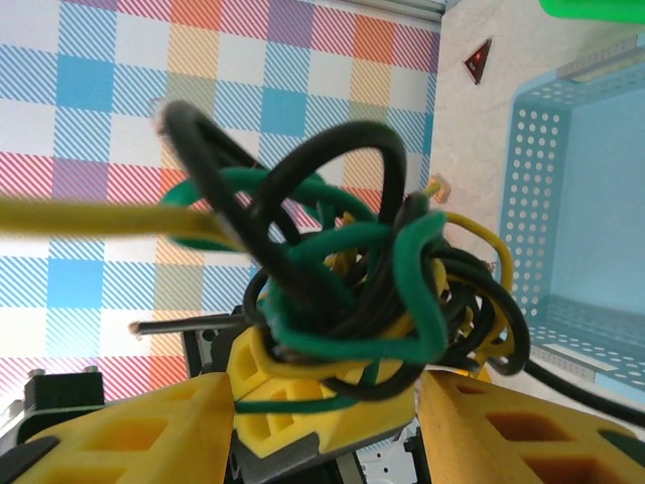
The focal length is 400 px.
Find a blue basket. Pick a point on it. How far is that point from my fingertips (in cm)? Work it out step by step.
Where the fingertips would meet: pixel (324, 392), depth ≈ 9.3 cm
Blue basket: pixel (571, 224), depth ≈ 46.6 cm
Forward = object depth − fingertip depth = 46.6 − 9.3 = 37.3 cm
Right of the fingertips ≈ 30.0 cm
Down from the fingertips ≈ -5.8 cm
Distance = √(forward² + right² + down²) = √(37.3² + 30.0² + (-5.8)²) = 48.2 cm
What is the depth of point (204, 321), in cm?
17.0
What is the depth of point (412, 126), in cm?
84.2
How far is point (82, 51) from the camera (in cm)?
67.4
